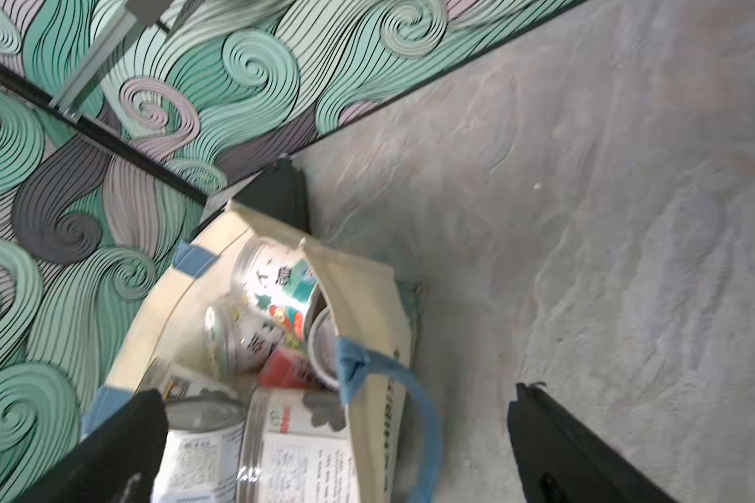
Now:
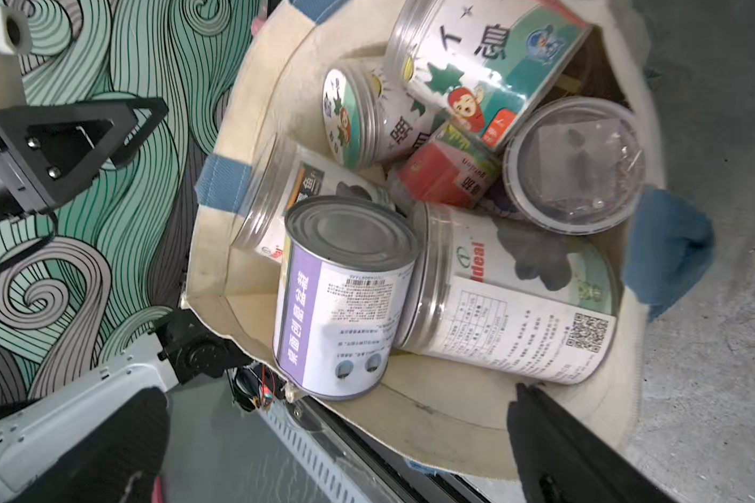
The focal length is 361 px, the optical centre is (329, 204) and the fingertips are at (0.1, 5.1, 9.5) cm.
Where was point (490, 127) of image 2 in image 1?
[294, 326]
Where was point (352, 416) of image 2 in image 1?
out of view
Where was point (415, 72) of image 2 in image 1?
[249, 299]
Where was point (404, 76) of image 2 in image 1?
[245, 303]
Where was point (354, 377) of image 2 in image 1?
out of view
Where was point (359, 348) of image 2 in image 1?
out of view
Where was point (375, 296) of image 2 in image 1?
[203, 458]
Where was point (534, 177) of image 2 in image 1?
[325, 356]
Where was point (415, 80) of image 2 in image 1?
[251, 304]
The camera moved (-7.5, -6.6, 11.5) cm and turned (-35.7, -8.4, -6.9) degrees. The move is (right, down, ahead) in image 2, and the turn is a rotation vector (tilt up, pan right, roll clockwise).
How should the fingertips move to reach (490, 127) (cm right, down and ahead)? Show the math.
Match in image 1: (294, 326)
Lens distortion: small
With the camera's turn undone = (294, 326) rotated by (35.7, 8.4, 6.9) degrees = (348, 92)
Shift in x = 348 - 490 = -142 px
Pixels from centre = 348 - 329 = 19 px
Depth = (focal length * move right - pixels from centre * move ahead) / shift = (361 * (-7.5) - 19 * 11.5) / (-142) = (-2707.5 - 218.5) / (-142) = -2926 / (-142) = 20.6 cm
Right of the camera ≈ 9.2 cm
Down from the camera ≈ -4.1 cm
Offset = (right, down, depth) - fingertips = (9.2, -4.1, 20.6) - (0.1, 5.1, 9.5) = (9.1, -9.2, 11.1) cm
Between the fingers? no
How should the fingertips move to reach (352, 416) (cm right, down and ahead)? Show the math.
Match in image 1: out of view, so can't triangulate
Depth ≈ 20.0 cm
Right of the camera ≈ 1.3 cm
Down from the camera ≈ 11.0 cm
Offset = (right, down, depth) - fingertips = (1.3, 11.0, 20.0) - (0.1, 5.1, 9.5) = (1.2, 5.9, 10.5) cm
Between the fingers? no
